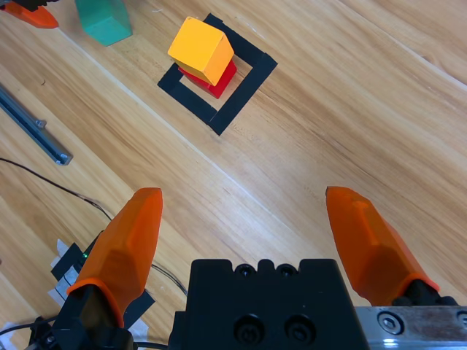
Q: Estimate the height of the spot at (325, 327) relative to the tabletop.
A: 249 mm
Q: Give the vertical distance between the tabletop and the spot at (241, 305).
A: 248 mm
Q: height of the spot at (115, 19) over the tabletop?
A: 34 mm
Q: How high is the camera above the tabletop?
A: 317 mm
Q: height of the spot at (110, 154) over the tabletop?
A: 0 mm
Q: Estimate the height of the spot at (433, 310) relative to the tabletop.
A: 232 mm
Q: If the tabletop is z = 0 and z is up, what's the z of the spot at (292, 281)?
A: 239 mm
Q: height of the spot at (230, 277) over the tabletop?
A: 241 mm
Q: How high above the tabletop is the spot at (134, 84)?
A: 0 mm
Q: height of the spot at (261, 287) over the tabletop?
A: 242 mm
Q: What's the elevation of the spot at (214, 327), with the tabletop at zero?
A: 254 mm
